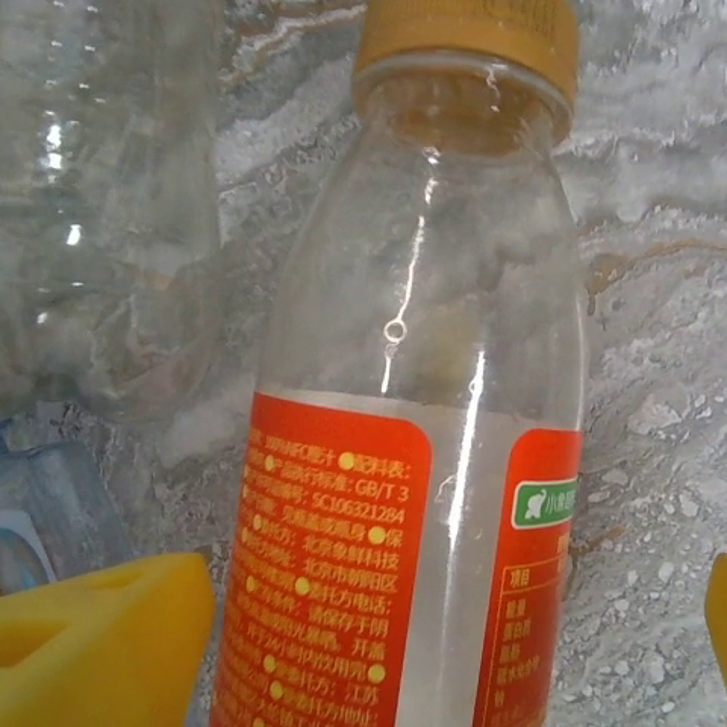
If the orange cap at (530, 34) slid sideways at a constant speed, which way, right or left, would get it out of the photo sooner?
Answer:
right
Which side, right or left, should the arm veer to deliberately nudge the orange cap at (530, 34)?
Answer:
right
